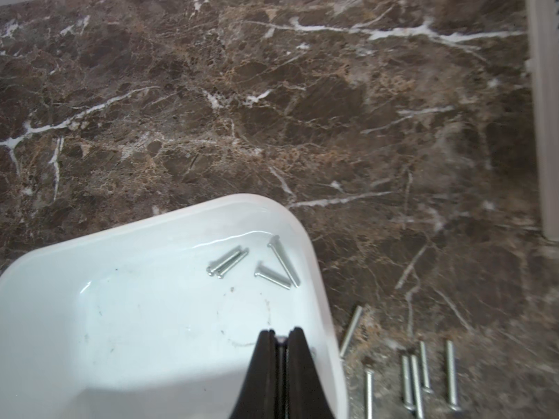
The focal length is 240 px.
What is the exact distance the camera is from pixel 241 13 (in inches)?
10.58

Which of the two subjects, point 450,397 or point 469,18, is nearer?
point 450,397

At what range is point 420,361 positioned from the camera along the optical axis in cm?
18.4

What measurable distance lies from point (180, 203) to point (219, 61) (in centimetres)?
15.3

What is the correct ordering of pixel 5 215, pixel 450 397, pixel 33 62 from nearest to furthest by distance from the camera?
pixel 450 397
pixel 5 215
pixel 33 62

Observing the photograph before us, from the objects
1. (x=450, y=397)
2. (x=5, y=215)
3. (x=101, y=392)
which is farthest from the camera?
(x=5, y=215)

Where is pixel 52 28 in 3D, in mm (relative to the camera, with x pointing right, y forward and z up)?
(-299, 306, 223)

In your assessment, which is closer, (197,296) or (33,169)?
(197,296)

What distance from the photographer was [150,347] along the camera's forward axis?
21.3cm

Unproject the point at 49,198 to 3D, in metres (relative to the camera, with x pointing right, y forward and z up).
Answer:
(-0.258, 0.259, 0.012)

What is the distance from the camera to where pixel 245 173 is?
233 millimetres

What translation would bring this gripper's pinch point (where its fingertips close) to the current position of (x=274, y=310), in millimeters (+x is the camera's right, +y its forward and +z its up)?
(-3, 110, -31)

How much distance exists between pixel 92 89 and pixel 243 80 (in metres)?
0.187

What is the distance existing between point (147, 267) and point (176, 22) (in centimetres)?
26.6

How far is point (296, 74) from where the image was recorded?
24.5cm

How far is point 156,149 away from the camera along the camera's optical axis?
0.826ft

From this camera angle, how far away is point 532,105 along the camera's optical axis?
0.209 m

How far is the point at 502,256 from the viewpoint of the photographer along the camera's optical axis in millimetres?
191

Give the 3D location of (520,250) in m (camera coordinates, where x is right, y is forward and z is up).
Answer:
(0.192, 0.190, -0.030)

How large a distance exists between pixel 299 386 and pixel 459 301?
0.186m

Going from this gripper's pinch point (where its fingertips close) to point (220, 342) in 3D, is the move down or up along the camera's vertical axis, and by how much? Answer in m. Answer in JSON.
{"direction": "down", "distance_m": 0.058}

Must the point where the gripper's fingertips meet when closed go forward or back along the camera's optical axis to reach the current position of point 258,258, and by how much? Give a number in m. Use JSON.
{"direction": "forward", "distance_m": 0.120}

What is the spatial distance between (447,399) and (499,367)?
4.5 centimetres

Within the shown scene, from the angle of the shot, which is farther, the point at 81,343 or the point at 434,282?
the point at 81,343

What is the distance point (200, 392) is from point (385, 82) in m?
0.313

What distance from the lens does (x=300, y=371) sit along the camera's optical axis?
0.072 meters

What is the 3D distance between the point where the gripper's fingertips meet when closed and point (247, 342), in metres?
0.125
